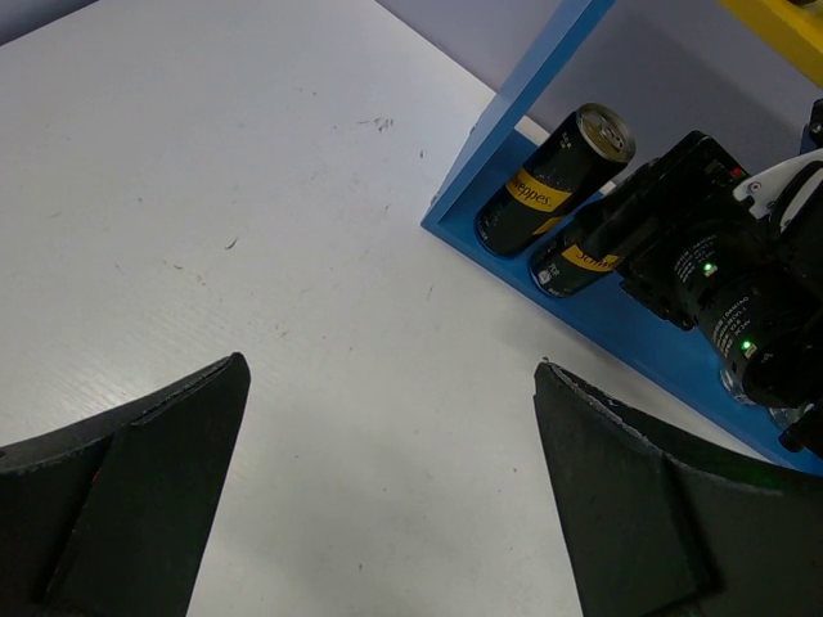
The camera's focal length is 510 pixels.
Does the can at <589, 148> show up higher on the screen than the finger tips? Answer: yes
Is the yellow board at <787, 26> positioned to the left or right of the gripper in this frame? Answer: right
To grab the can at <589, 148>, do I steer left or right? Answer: right
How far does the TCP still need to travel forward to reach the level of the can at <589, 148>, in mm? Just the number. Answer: 233
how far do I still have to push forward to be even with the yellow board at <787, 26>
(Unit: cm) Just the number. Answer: 20.2
